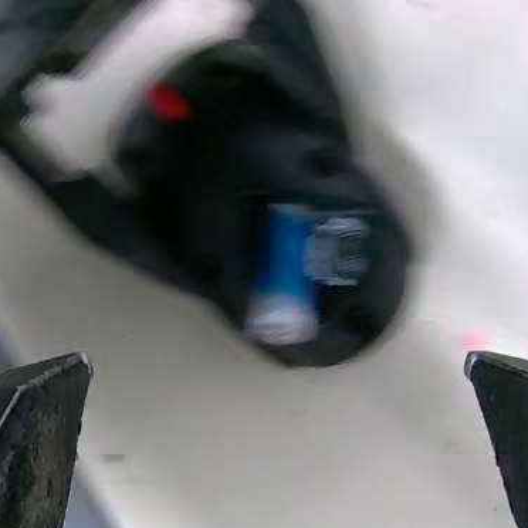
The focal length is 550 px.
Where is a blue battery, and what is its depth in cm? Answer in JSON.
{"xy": [283, 318], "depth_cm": 14.7}
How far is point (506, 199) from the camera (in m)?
0.149
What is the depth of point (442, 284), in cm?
15.3
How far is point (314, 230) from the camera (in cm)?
14.2
